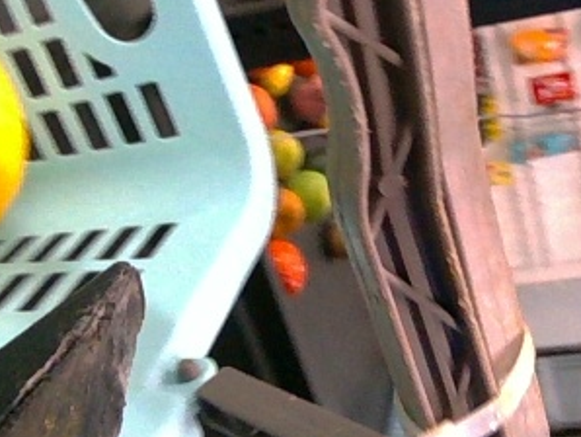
**Question:** What's the depth to point column 342, row 432 in meters?
**Answer:** 0.195

**Question:** What's the depth to point column 2, row 279 in meters?
**Answer:** 0.303

**Question:** What's the depth to point column 336, row 12 in meters?
**Answer:** 0.089

**Question:** What's the depth to point column 147, row 205 in meters?
**Answer:** 0.329

**Question:** What's the depth to point column 59, row 416 in meters?
**Answer:** 0.086

